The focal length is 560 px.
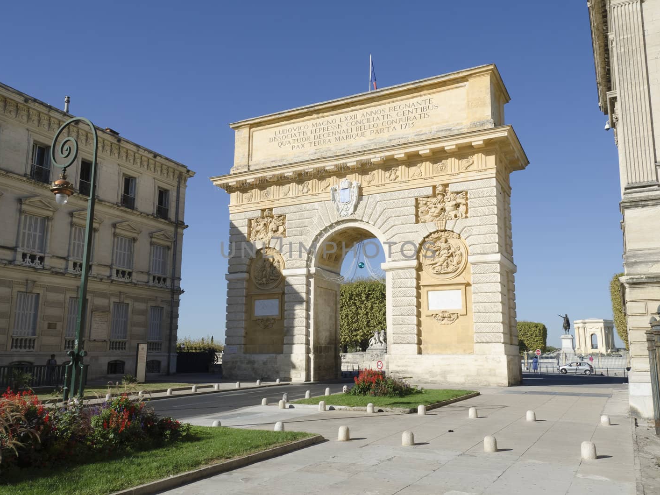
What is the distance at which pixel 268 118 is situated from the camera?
30.7 m

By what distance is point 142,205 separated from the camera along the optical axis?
32.7 m

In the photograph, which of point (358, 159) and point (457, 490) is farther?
point (358, 159)

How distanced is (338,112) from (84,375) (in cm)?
2097

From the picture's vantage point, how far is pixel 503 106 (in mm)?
27522

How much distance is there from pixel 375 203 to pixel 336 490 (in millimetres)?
21027

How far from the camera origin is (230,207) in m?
31.1

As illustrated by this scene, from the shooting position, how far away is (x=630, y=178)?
1384 cm

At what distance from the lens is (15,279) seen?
82.1ft

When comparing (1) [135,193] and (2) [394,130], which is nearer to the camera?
(2) [394,130]

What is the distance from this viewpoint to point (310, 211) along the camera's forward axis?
28619 mm

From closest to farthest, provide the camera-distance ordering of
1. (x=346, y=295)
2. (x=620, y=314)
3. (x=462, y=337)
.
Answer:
(x=462, y=337) → (x=620, y=314) → (x=346, y=295)

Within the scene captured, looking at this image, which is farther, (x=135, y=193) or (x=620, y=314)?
(x=620, y=314)

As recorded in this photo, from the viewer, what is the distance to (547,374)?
39786mm

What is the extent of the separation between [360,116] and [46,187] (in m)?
15.9

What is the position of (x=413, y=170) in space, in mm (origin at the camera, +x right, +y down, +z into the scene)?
(3954, -3657, 26291)

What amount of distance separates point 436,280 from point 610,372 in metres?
30.9

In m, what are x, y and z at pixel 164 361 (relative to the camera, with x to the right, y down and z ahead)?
(-9.89, 6.81, 33.10)

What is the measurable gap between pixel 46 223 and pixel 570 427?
24631mm

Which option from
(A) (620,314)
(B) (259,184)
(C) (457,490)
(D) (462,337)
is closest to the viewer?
(C) (457,490)

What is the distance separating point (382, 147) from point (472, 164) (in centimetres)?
439

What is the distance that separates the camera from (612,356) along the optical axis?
7374 centimetres

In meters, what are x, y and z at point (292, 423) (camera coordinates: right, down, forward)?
(-0.85, 3.95, 12.46)
